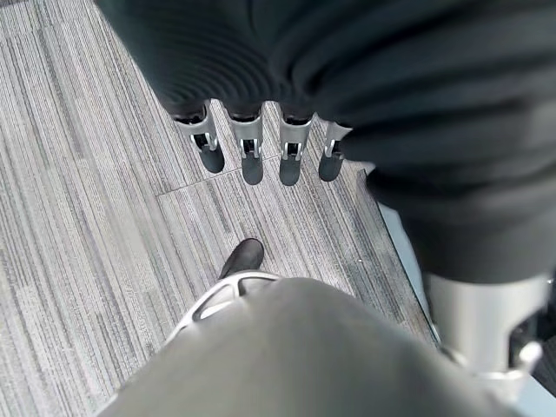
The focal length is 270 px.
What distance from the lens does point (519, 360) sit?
0.262ft

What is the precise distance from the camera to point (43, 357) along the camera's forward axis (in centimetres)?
55.0

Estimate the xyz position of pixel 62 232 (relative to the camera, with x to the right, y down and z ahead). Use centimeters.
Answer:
(-47.0, 1.7, 58.2)

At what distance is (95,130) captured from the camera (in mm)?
617

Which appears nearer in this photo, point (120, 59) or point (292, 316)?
point (292, 316)

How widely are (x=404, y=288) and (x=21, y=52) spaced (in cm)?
106.3

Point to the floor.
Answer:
[79,217]

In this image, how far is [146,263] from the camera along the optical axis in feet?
1.954

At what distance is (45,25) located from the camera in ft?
2.086

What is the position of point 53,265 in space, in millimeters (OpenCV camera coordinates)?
(-482, 86, 571)

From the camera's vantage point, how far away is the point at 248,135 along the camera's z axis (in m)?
0.150

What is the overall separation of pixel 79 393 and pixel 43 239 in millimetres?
326

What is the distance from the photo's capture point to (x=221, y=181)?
0.638 meters

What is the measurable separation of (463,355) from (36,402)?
783mm

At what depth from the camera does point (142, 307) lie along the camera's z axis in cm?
58.5

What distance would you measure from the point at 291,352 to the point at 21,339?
2.339 feet

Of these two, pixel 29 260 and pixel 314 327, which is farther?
pixel 29 260
